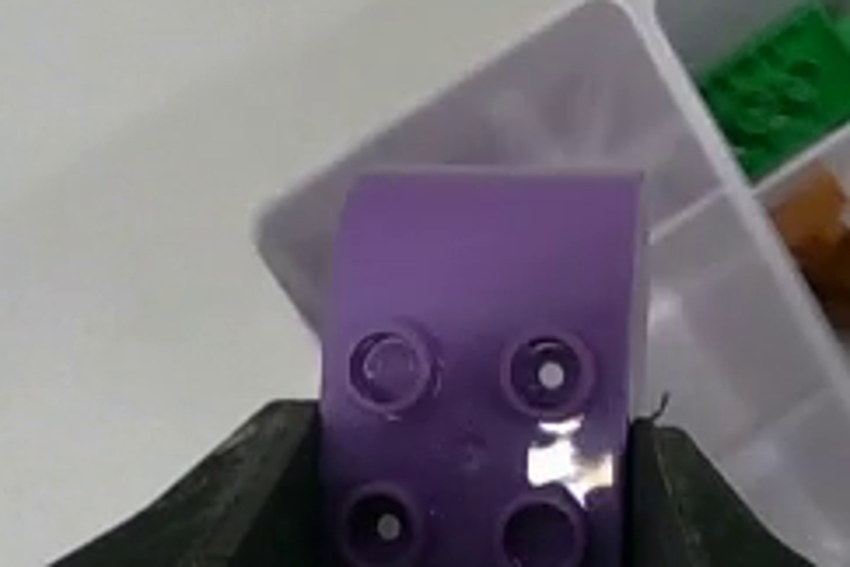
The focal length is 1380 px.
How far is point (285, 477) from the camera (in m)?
0.126
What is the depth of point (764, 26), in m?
0.381
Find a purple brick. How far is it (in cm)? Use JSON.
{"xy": [484, 306], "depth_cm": 14.1}
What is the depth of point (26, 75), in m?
0.425
